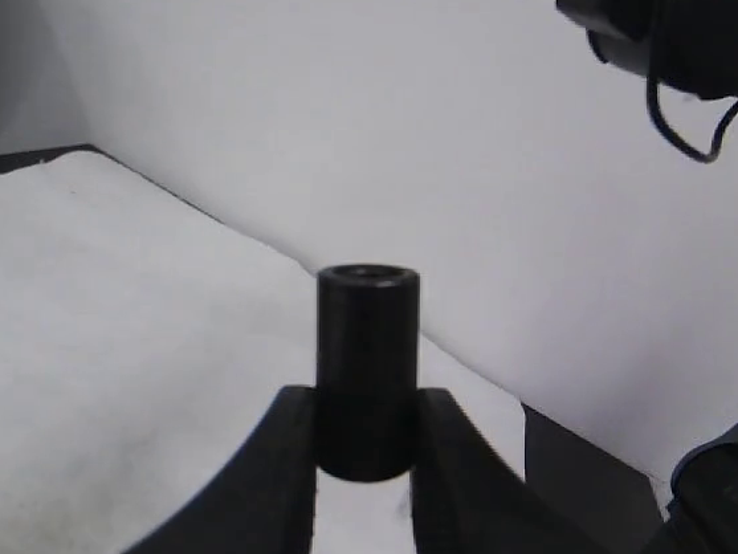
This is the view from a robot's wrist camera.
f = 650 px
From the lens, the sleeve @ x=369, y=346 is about 0.107 m away.
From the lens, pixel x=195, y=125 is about 0.752 m away.
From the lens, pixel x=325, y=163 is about 0.726 m away.
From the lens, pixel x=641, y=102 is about 0.616 m away.
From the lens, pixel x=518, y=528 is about 0.076 m away.
